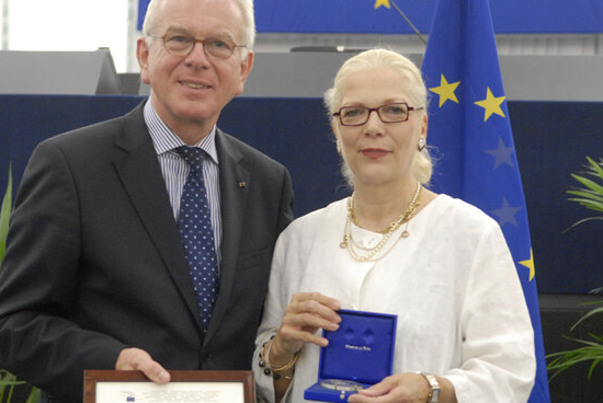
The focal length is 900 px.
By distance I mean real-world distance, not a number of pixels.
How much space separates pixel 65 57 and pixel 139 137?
10.8 feet

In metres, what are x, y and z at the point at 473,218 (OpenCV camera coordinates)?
(0.34, 0.03, 1.80)

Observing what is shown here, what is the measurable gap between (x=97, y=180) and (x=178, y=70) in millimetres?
272

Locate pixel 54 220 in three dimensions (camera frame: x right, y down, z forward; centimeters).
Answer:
(-46, 4, 167)

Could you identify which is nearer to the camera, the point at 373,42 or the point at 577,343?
the point at 577,343

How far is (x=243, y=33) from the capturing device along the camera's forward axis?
187 cm

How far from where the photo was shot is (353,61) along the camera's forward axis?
1876 mm

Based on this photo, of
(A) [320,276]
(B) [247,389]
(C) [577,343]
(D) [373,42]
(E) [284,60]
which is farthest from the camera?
(D) [373,42]

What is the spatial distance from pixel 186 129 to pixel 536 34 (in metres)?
6.55

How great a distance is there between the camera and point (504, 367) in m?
1.68

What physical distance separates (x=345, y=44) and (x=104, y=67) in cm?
389

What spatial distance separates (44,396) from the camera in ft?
5.80

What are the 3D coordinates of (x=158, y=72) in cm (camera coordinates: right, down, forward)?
(-29, -26, 182)

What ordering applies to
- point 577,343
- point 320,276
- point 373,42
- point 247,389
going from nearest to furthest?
point 247,389
point 320,276
point 577,343
point 373,42

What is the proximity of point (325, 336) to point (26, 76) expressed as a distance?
11.8 ft

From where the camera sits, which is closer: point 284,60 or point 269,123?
point 269,123

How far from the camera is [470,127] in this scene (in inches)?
109

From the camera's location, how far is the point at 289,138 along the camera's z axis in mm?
3647

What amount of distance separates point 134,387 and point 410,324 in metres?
0.54

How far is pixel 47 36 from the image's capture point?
29.1 ft

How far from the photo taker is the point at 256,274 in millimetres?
1851

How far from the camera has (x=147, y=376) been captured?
1.52 metres

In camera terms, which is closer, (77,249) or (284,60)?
(77,249)
